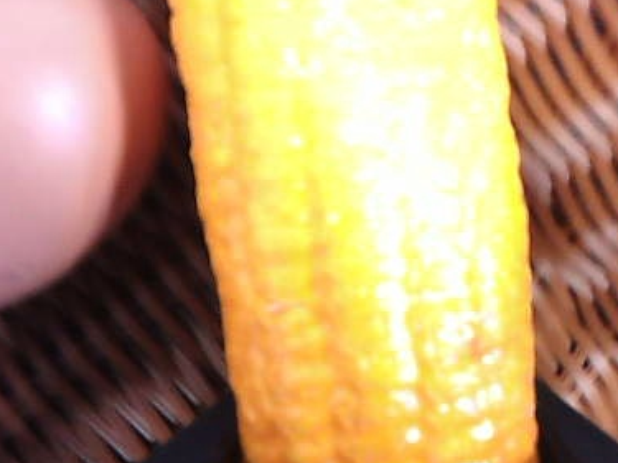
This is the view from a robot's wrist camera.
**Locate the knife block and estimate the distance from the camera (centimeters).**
I can't find the knife block in this picture.

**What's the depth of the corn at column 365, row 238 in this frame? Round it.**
Roughly 8 centimetres from the viewpoint.

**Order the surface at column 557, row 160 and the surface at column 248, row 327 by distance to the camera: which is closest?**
The surface at column 248, row 327 is in front.

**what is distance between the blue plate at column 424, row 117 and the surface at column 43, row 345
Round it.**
I can't spot any blue plate.

